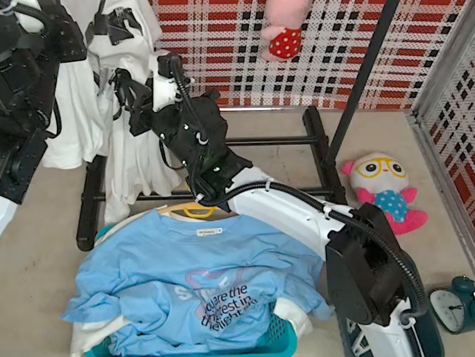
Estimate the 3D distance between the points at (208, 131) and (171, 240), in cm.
30.3
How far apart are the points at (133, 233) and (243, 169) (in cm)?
29.6
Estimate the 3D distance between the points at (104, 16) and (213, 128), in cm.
32.6
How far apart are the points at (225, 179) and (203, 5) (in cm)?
52.6
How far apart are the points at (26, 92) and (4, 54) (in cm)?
5.2
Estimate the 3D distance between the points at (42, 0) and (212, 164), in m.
0.335
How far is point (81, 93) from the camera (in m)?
0.722
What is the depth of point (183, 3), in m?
1.050
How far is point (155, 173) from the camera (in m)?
0.935
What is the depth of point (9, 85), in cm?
43.5
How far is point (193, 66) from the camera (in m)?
1.191
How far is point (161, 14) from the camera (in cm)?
106.5
